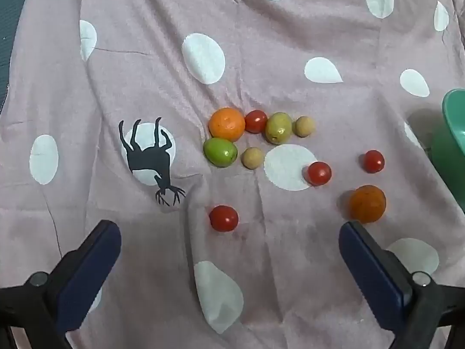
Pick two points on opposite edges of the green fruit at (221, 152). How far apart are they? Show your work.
Physical span ≈ 4.1 cm
Edge pixels: (208, 139), (232, 163)
Span in pixels = sqrt((232 - 208)^2 + (163 - 139)^2) = 34 px
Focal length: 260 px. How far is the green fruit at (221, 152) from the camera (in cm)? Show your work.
Depth = focal length * physical span / span in pixels = 260 * 4.1 / 34 = 31.4 cm
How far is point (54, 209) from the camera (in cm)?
28.4
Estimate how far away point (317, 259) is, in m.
0.23
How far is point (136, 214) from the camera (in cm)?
28.0
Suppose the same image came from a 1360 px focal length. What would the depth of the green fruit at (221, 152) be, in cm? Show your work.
Depth = focal length * physical span / span in pixels = 1360 * 4.1 / 34 = 164.0 cm
